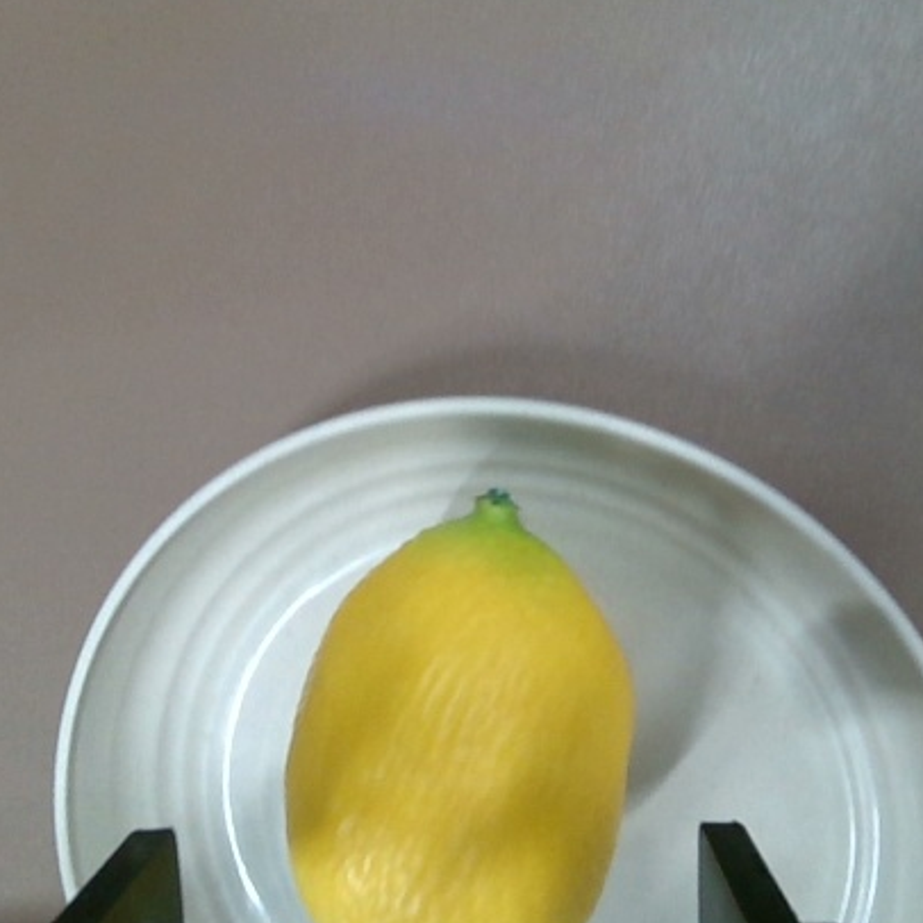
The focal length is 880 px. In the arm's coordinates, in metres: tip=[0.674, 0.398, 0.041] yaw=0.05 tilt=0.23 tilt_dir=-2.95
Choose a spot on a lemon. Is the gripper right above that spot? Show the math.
Lemon: at (462, 753)
Going straight down, the gripper lands at: (443, 837)
Error right in the picture ~ 0.010 m
Error up in the picture ~ 0.027 m
Picture right, in the arm's axes = (cos(yaw), sin(yaw)) = (cos(0.05), sin(0.05)) = (0.999, 0.050)
Picture up, in the arm's axes = (-sin(yaw), cos(yaw)) = (-0.050, 0.999)
Move = error right * picture right + error up * picture up = 0.010 * (0.999, 0.050) + 0.027 * (-0.050, 0.999) = (0.009, 0.027) m
Target = tip + move = (0.674, 0.398) + (0.009, 0.027) = (0.683, 0.425) m
Length of the move = sqrt(0.009**2 + 0.027**2) = 0.028 m
Lined up (within 0.02 m)? 0.028 >= 0.02, so no
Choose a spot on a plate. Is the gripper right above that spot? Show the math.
Plate: at (835, 719)
Going straight down, the gripper lands at: (443, 837)
Error right in the picture ~ 0.073 m
Error up in the picture ~ 0.016 m
Picture right, in the arm's axes = (cos(yaw), sin(yaw)) = (cos(0.05), sin(0.05)) = (0.999, 0.050)
Picture up, in the arm's axes = (-sin(yaw), cos(yaw)) = (-0.050, 0.999)
Move = error right * picture right + error up * picture up = 0.073 * (0.999, 0.050) + 0.016 * (-0.050, 0.999) = (0.072, 0.020) m
Target = tip + move = (0.674, 0.398) + (0.072, 0.020) = (0.746, 0.418) m
Length of the move = sqrt(0.072**2 + 0.020**2) = 0.075 m
Lined up (within 0.02 m)? 0.075 >= 0.02, so no
